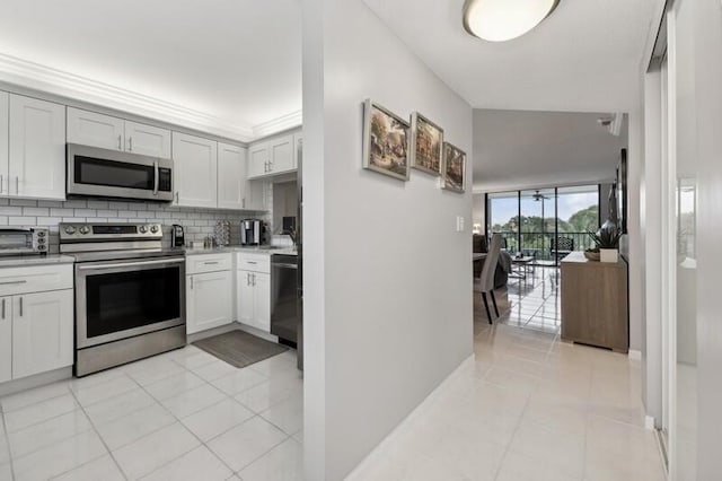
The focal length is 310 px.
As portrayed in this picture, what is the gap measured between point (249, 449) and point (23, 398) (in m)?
1.77

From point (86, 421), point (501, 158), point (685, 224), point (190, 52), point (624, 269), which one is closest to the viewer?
point (685, 224)

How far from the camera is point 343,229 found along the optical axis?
1.34m

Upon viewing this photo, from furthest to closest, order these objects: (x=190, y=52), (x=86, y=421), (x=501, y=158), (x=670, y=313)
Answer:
(x=501, y=158) > (x=190, y=52) > (x=86, y=421) > (x=670, y=313)

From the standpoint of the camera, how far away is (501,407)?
2023 millimetres

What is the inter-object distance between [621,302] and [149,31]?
14.3ft

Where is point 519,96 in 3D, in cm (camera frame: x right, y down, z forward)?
(122, -111, 242)

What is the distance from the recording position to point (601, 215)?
354 inches

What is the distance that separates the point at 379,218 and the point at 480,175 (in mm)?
6406

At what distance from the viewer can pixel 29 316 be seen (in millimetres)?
2195

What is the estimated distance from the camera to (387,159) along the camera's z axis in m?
1.59

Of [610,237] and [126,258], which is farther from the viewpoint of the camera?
[610,237]

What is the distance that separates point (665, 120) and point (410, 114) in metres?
1.33

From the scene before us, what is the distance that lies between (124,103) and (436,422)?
3591 mm

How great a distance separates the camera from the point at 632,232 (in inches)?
116

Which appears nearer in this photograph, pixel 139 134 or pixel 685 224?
pixel 685 224

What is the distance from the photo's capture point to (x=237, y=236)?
13.3 ft

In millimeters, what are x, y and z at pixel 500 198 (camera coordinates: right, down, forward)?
(4657, -1414, 10492)

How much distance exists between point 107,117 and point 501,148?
4960mm

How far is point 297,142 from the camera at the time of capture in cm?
333

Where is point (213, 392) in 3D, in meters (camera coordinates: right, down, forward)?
(-1.03, 1.06, 2.19)

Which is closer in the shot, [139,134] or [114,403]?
[114,403]

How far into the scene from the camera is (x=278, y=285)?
3.02m
